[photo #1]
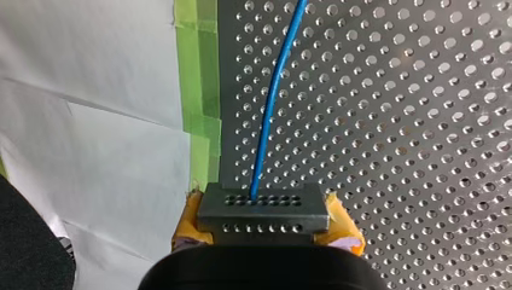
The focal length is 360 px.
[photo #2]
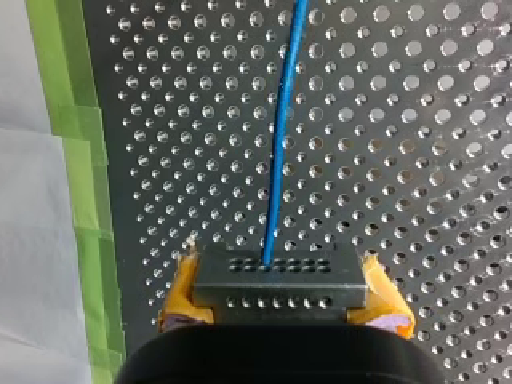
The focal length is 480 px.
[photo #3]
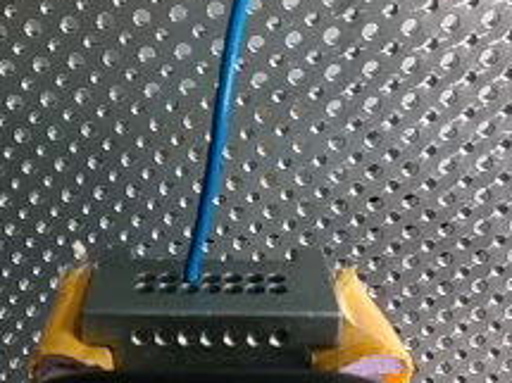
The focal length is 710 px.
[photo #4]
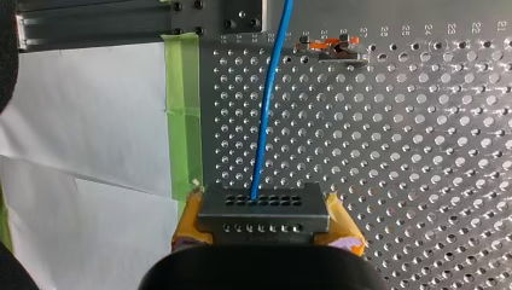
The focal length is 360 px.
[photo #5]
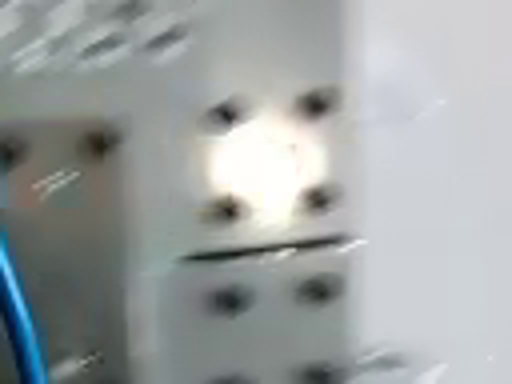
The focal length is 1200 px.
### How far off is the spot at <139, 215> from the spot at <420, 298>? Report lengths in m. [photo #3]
0.180

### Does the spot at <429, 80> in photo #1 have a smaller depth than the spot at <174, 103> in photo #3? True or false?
True

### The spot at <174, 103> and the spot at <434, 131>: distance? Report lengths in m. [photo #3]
0.145

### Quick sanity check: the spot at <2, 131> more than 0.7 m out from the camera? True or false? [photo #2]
False

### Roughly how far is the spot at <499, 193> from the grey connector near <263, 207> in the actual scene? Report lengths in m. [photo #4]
0.329

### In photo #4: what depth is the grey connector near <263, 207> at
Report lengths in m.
0.115

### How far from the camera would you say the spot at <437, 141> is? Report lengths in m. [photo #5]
0.460

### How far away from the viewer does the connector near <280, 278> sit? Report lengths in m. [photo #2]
0.112

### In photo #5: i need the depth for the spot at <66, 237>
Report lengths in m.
0.381

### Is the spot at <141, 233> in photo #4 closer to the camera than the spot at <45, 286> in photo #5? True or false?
False

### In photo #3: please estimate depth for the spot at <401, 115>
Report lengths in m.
0.403

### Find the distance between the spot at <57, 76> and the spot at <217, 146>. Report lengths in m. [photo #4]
0.290

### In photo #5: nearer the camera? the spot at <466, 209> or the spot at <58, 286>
spot at <58, 286>

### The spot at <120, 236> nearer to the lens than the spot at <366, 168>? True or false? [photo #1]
False

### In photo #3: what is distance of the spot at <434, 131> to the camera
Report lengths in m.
0.407

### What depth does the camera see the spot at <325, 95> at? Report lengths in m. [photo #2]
0.318

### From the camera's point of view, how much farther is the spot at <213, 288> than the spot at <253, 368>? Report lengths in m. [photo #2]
0.036

